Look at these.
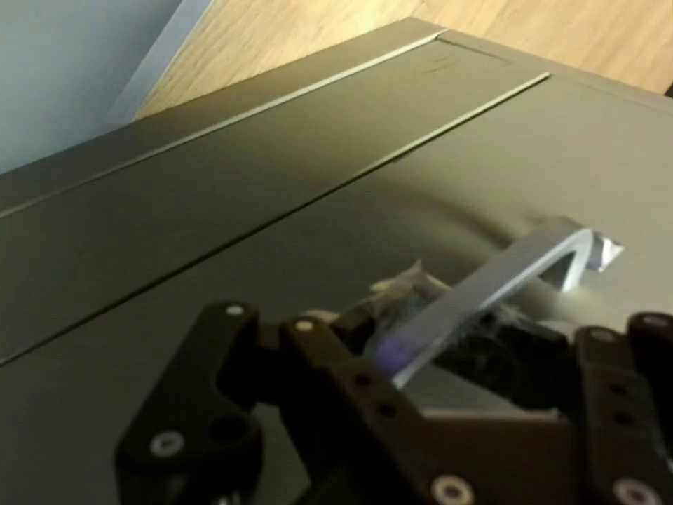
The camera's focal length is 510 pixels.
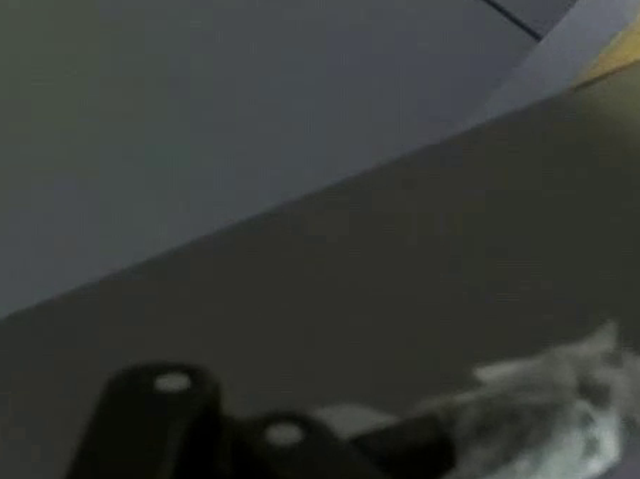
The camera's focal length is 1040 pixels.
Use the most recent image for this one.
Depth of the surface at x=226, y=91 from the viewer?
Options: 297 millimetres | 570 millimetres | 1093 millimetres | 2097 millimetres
570 millimetres
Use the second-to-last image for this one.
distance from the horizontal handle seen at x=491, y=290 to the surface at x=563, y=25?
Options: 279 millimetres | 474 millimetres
474 millimetres
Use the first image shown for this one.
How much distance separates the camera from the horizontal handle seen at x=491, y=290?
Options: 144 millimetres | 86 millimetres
144 millimetres
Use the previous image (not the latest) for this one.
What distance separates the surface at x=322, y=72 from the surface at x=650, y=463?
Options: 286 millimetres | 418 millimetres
286 millimetres
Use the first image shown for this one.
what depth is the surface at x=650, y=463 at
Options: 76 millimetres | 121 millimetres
76 millimetres
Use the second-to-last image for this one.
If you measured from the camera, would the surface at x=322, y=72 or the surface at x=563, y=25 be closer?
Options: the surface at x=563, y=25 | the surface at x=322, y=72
the surface at x=322, y=72
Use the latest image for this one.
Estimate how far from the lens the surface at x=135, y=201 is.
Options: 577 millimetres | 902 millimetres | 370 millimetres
577 millimetres
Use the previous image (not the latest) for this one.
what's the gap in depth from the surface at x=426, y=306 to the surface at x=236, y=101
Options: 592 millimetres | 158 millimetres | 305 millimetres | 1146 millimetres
158 millimetres
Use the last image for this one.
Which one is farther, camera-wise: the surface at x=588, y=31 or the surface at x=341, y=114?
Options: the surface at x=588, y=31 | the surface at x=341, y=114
the surface at x=341, y=114
